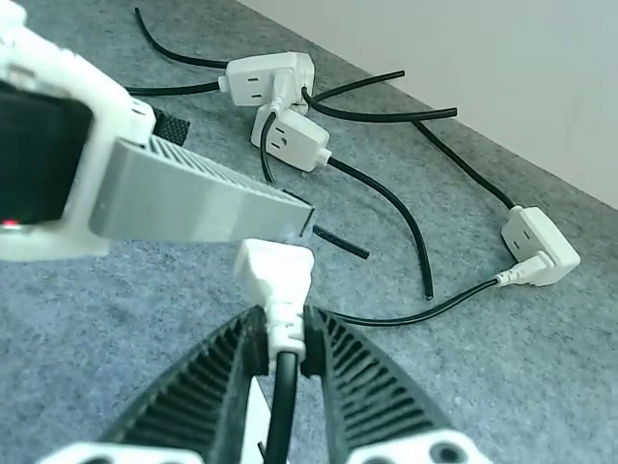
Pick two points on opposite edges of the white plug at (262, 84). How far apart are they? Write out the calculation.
Real size ≈ 6.8 cm
Edges: (221, 89), (313, 79)
Size in pixels = √((313 − 221)² + (89 − 79)²) = 93 px
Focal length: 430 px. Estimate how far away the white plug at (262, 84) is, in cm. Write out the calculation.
Depth = focal length × real size / size in pixels = 430 × 6.8 / 93 = 31.4 cm
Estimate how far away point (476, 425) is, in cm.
21.1
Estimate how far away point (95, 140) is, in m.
0.089
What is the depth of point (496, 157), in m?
0.396
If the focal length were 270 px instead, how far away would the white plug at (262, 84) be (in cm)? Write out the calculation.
Depth = focal length × real size / size in pixels = 270 × 6.8 / 93 = 19.7 cm
